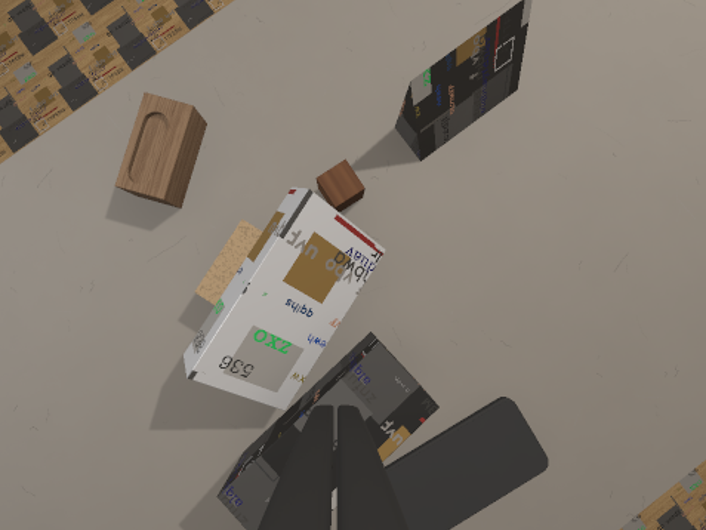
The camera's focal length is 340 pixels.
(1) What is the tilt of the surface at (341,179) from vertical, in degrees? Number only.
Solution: 90
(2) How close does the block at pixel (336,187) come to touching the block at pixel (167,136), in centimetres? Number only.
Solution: 11.6
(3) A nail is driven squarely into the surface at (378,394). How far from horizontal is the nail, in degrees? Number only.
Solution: 90
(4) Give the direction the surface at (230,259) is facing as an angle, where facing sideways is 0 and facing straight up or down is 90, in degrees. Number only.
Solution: 90
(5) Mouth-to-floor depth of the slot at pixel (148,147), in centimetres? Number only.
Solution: 0.5
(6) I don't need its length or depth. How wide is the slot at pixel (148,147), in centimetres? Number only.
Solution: 2.1
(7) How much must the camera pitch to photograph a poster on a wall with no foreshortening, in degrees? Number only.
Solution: 85
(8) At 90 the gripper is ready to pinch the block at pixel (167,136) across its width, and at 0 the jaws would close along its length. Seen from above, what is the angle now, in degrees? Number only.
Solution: 75
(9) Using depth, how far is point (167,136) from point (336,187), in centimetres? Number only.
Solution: 14.8
